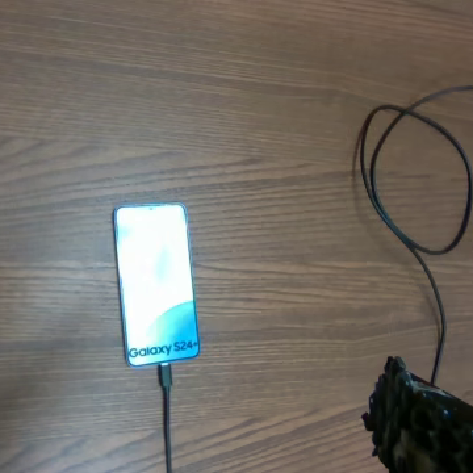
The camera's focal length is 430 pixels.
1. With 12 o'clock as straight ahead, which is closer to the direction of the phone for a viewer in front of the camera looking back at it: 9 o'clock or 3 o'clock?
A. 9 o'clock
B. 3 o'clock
B.
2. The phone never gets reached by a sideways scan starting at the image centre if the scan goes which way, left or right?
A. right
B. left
A.
